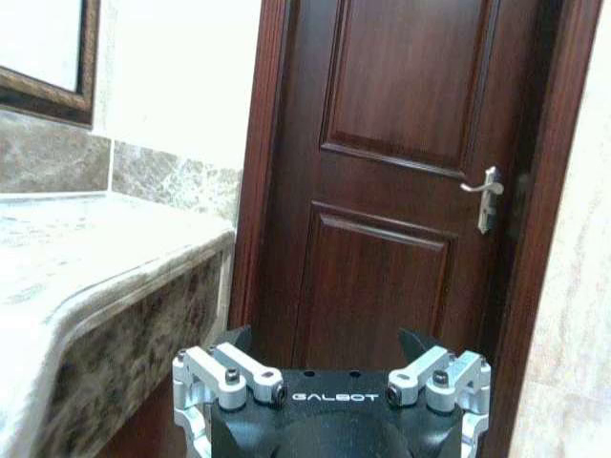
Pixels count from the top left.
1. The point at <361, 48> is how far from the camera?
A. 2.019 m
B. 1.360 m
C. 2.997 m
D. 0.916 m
D
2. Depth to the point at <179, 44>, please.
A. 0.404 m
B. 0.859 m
B
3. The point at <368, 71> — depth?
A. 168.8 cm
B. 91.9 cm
B
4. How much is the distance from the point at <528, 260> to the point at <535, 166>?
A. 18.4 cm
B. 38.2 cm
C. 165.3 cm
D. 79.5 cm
A
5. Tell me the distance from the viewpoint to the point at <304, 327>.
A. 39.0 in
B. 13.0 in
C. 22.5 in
A
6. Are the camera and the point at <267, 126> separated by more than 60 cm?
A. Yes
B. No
A
